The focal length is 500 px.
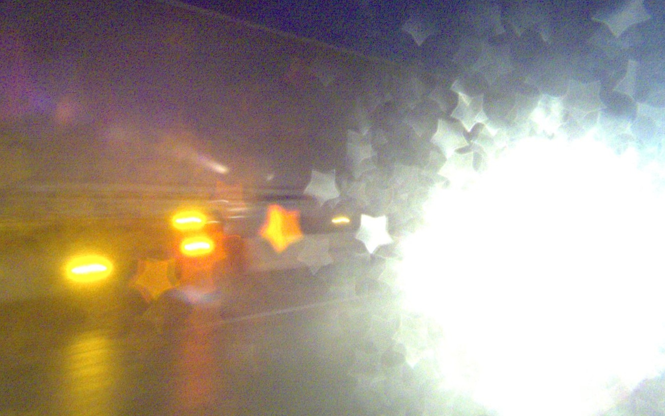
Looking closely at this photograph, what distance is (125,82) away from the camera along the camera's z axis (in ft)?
20.1

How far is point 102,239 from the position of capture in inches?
237

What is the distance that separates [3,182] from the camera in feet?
17.7

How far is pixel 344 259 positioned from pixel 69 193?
459 cm

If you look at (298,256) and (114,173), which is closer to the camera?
(114,173)

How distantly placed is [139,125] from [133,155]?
39cm

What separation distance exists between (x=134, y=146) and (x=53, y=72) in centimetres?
120

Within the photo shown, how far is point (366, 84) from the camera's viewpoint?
9.17m

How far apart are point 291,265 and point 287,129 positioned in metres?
2.07

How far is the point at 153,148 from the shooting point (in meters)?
6.40

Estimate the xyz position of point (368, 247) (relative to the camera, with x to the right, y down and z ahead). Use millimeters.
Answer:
(644, 692, 9223)

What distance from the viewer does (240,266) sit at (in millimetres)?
7368

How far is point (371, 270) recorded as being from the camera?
9.52 metres

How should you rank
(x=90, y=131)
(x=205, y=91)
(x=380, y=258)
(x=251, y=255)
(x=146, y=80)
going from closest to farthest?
(x=90, y=131)
(x=146, y=80)
(x=205, y=91)
(x=251, y=255)
(x=380, y=258)

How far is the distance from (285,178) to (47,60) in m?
3.61

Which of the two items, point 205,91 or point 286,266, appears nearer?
point 205,91

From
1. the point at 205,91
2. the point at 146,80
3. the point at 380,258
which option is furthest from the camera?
the point at 380,258

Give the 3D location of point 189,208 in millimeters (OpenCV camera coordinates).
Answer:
(-1959, 6, 6776)

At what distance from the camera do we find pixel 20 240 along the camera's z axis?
5.48 m

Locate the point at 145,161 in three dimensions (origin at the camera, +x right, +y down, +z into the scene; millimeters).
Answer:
(-2404, -573, 6328)

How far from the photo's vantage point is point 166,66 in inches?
254

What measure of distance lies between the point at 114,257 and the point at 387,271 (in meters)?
5.18
